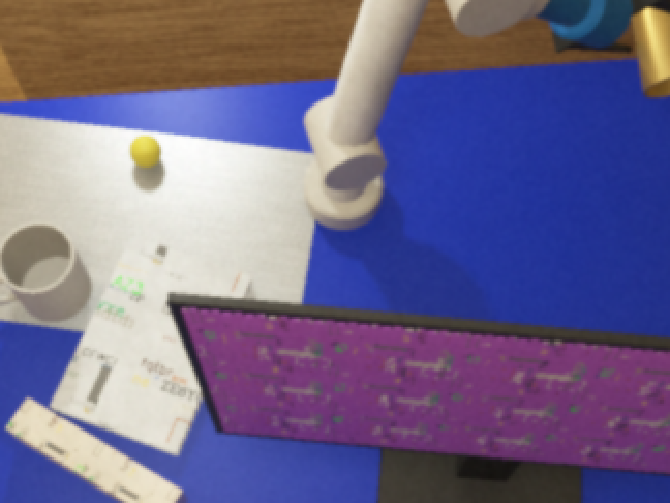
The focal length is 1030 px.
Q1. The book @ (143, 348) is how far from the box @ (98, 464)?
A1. 5.8 in.

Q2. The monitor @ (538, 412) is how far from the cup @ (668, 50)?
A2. 18.8 in.

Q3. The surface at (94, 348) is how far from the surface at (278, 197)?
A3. 11.2 in.

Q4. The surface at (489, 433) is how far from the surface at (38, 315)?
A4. 21.8 in.

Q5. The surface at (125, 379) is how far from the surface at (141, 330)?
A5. 2.4 in.

